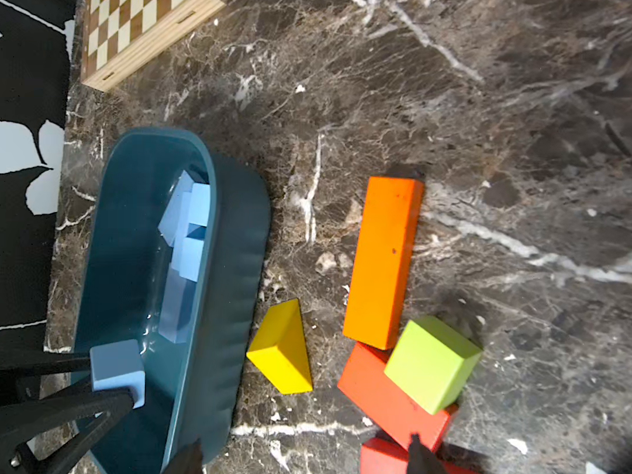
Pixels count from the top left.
### will need to grip the long orange brick at (393, 200), how wide is it
[cm]
~3.1 cm

### Between the long orange brick at (393, 200) and the lime-green cube at (431, 363), what's the distance (cm)?
~8.3 cm

